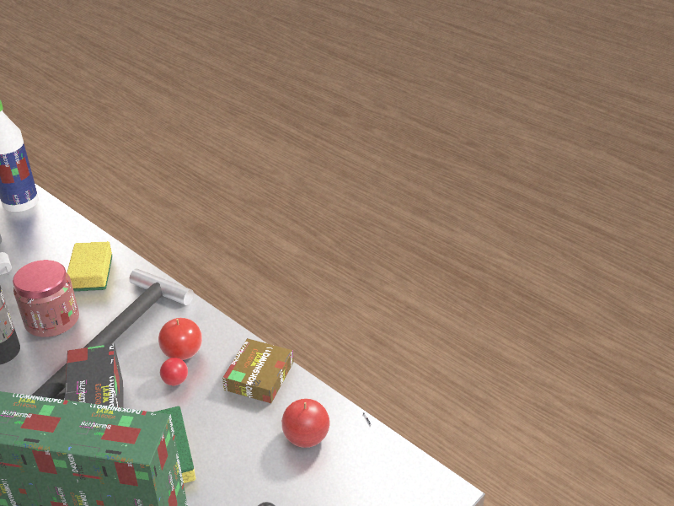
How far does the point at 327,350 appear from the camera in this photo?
7.301 feet

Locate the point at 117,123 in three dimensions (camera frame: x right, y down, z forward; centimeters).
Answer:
(-85.5, -50.4, 317.9)

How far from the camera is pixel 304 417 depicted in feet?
3.49

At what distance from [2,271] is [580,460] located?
1.36 metres

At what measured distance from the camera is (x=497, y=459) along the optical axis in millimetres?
1947

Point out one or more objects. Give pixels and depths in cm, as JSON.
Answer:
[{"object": "box", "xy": [258, 370], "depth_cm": 116.7}, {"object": "hammer", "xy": [124, 320], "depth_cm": 125.3}]

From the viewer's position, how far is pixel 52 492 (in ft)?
2.61

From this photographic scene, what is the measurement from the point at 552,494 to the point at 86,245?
3.885 feet

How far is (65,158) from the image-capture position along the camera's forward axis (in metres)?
2.98

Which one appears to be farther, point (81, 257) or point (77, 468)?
point (81, 257)

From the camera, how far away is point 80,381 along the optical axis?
3.544 feet

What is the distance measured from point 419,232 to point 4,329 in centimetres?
165.0

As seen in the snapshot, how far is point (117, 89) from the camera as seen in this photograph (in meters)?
3.40

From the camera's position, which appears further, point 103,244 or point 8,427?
point 103,244

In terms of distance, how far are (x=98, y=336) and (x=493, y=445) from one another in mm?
1110

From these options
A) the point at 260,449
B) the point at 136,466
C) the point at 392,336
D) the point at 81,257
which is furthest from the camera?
the point at 392,336

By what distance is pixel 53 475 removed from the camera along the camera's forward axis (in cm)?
77.8

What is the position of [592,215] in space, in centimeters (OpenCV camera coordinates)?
(85.3, -12.5, 272.1)
